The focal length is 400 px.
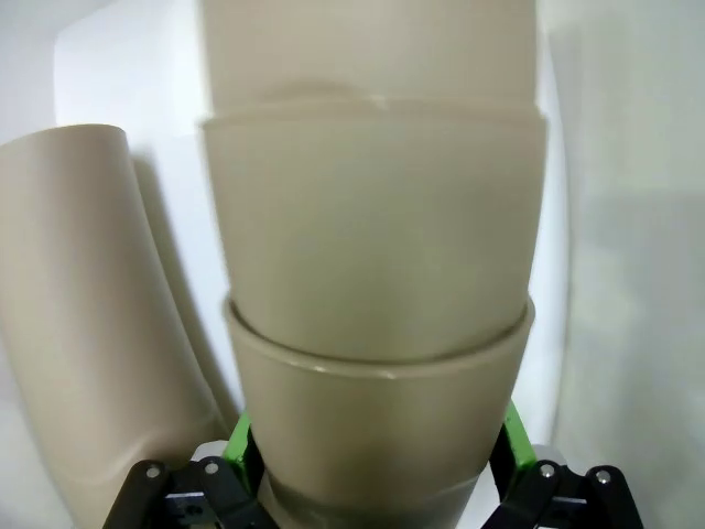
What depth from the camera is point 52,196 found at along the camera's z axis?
0.345 feet

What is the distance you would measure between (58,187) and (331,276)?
110mm

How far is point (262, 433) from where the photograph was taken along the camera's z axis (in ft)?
0.29

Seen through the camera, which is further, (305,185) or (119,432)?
(119,432)

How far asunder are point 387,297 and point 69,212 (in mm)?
112

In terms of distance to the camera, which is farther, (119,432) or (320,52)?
(119,432)

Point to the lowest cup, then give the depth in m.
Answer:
(380, 431), 0.072 m

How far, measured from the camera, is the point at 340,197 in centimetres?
5.8

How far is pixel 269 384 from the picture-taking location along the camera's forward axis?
75 millimetres

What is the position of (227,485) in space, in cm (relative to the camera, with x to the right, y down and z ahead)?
(-2.9, 4.8, 8.2)

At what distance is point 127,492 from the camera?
2.87 inches

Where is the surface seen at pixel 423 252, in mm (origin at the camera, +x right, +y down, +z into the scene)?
(11, -4, 62)

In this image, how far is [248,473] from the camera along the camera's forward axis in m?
0.09

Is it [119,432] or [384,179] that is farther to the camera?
[119,432]

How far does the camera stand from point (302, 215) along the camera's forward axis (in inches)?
2.39

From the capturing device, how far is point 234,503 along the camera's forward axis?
7.7 centimetres

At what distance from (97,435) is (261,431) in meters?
0.07
